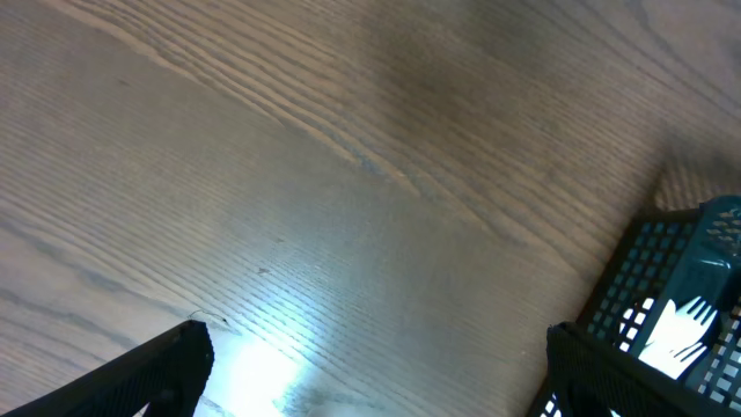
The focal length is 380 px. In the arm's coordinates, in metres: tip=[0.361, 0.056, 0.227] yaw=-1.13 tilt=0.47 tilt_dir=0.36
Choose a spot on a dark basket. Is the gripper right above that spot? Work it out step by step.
Dark basket: pixel (675, 262)
Spot straight below the gripper: (360, 251)
Error right in the image ≈ 0.221 m
Error up in the image ≈ 0.002 m
Image right, in the arm's axes = (cos(yaw), sin(yaw)) = (cos(-1.13), sin(-1.13)) = (0.427, -0.904)
Image up, in the arm's axes = (-sin(yaw), cos(yaw)) = (0.904, 0.427)
Move = error right × image right + error up × image up = 0.221 × (0.427, -0.904) + 0.002 × (0.904, 0.427) = (0.096, -0.199) m
New position = tip + move = (0.361, 0.056) + (0.096, -0.199) = (0.457, -0.143) m
Distance to move = √(0.096² + (-0.199)²) = 0.221 m
Lined up (within 0.02 m)? 0.221 ≥ 0.02, so no
